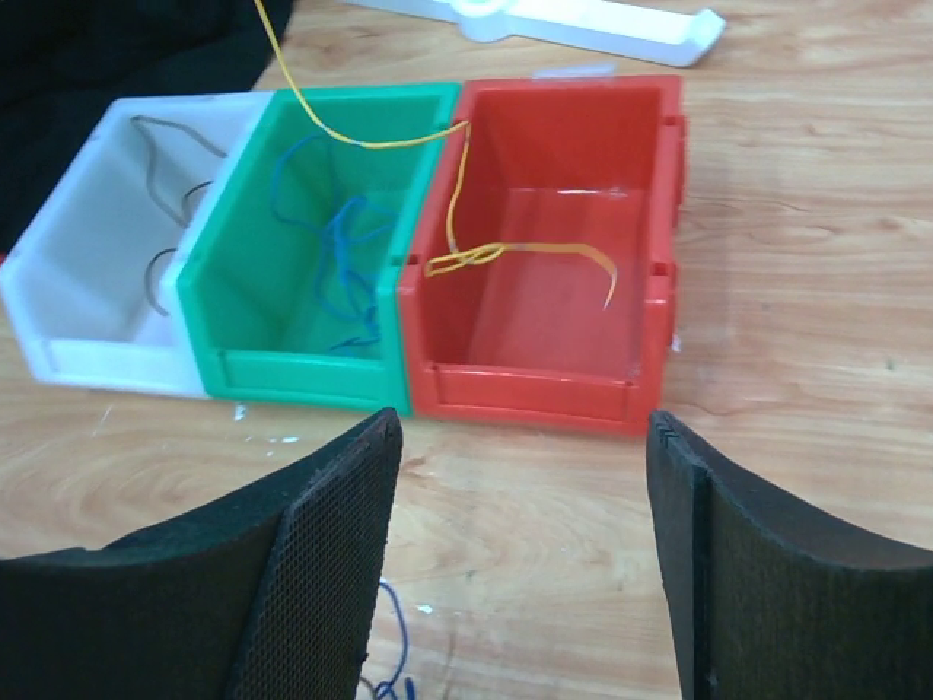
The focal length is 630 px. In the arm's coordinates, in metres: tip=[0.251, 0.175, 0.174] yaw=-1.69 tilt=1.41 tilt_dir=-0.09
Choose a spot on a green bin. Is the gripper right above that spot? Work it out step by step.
Green bin: pixel (286, 283)
Spot straight below the gripper: (604, 570)
Offset right in the picture ≈ -0.183 m
Offset up in the picture ≈ 0.169 m
Picture right, in the arm's axes = (cos(yaw), sin(yaw)) = (cos(-1.69), sin(-1.69)) = (-0.119, -0.993)
Picture up, in the arm's axes = (-sin(yaw), cos(yaw)) = (0.993, -0.119)
Move = offset right × picture right + offset up × picture up = -0.183 × (-0.119, -0.993) + 0.169 × (0.993, -0.119) = (0.190, 0.162) m
New position = tip + move = (0.251, 0.175) + (0.190, 0.162) = (0.441, 0.337) m
Length of the move = √(0.190² + 0.162²) = 0.250 m
Lined up (within 0.02 m)? 0.250 ≥ 0.02, so no
